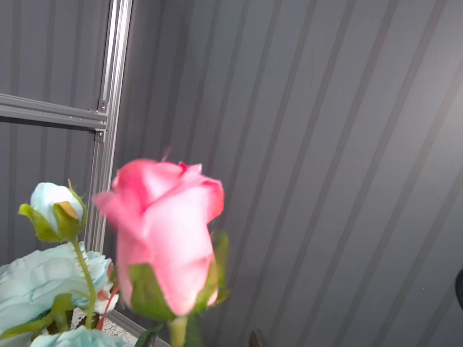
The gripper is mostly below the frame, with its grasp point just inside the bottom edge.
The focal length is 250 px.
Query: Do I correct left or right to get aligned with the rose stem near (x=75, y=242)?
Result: Left
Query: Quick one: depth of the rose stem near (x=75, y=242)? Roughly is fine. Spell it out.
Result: Five inches
